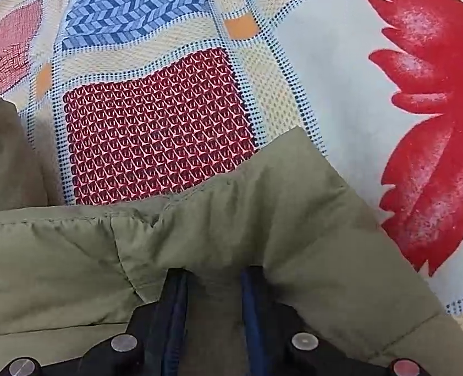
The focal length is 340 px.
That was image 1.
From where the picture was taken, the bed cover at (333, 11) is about 148 millimetres away.
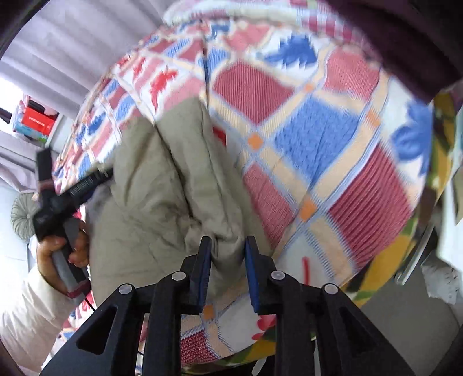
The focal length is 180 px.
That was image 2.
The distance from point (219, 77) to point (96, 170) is 259 millimetres.
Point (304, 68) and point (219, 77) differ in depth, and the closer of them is point (304, 68).
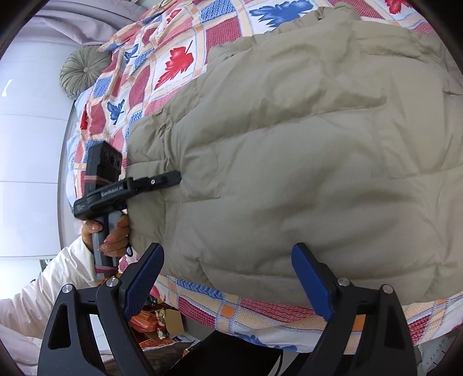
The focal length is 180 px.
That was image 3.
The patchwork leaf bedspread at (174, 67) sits 363 millimetres from the camera.
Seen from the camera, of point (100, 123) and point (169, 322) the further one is point (169, 322).
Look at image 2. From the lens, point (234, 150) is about 231 millimetres away.
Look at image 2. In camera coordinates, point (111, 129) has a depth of 497 millimetres.
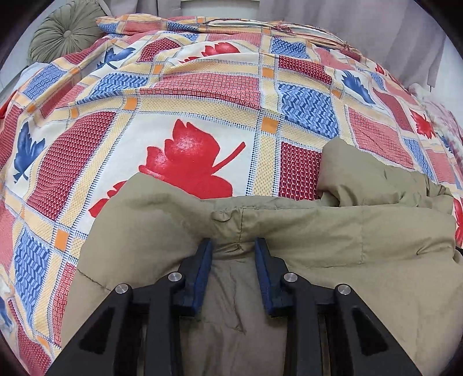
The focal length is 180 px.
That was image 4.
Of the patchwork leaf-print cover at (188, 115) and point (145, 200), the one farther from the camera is the patchwork leaf-print cover at (188, 115).
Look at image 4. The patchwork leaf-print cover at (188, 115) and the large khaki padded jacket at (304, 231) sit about 164 millimetres from each other.
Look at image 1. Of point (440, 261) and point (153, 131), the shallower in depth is point (440, 261).
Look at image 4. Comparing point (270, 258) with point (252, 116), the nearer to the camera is point (270, 258).
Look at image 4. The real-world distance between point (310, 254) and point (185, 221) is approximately 81 millimetres.
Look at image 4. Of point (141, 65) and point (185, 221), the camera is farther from point (141, 65).
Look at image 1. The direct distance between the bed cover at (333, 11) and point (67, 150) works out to 150 millimetres.
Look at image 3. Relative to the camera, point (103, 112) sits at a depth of 522 millimetres.
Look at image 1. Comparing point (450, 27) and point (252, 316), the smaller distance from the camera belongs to point (252, 316).
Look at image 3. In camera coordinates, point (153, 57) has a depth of 396 millimetres.
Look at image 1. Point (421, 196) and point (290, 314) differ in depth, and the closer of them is point (290, 314).
